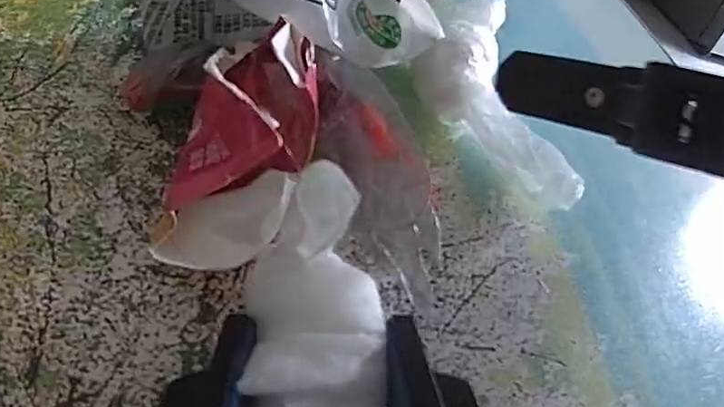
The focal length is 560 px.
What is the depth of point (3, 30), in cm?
18.3
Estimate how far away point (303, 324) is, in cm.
11.4
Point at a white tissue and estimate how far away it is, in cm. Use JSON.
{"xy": [315, 373], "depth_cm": 10.3}
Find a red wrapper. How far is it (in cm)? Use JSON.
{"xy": [255, 120], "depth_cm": 13.1}
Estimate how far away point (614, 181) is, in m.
0.218
